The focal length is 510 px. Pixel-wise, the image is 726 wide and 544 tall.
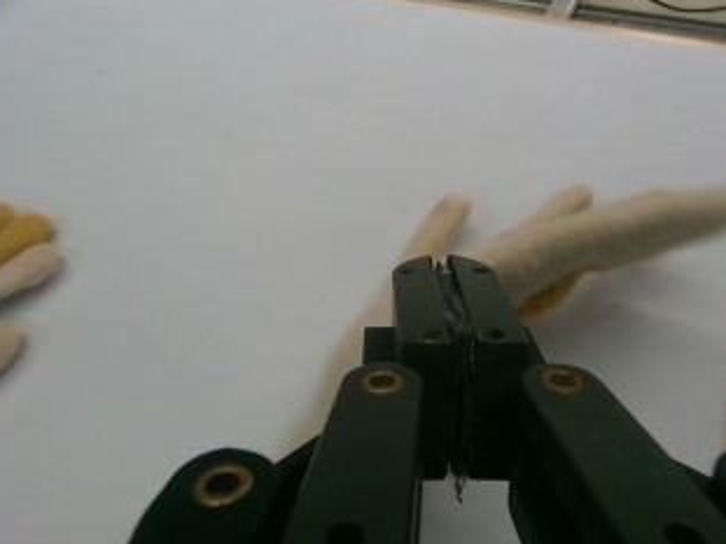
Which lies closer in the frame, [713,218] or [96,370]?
[713,218]

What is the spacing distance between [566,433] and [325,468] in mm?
31

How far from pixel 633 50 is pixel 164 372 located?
0.305 m

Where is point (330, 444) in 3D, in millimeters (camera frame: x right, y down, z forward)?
(-4, 21, 63)

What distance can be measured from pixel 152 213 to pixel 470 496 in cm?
19.1

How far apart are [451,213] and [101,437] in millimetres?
162

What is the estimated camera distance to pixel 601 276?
0.204 metres

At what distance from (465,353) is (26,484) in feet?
0.576

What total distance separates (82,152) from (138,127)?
0.105 ft

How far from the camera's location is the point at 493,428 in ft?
0.270

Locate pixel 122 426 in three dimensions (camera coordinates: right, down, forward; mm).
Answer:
(-87, 56, 190)

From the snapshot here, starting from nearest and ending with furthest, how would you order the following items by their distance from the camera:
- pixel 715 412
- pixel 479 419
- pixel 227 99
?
pixel 479 419
pixel 715 412
pixel 227 99

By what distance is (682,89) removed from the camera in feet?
0.871

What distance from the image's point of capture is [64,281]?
0.764ft

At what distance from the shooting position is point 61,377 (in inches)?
8.05

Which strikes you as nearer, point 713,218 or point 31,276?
point 713,218

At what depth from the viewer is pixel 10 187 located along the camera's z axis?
0.898 ft

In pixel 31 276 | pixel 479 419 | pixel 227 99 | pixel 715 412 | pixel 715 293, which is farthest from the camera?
pixel 227 99

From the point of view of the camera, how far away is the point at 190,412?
0.622 feet

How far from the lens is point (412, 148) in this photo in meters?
0.257

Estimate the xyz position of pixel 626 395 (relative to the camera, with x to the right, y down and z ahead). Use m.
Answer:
(0.094, 0.044, 0.175)

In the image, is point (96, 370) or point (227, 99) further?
point (227, 99)

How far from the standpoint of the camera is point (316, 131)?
0.272 meters
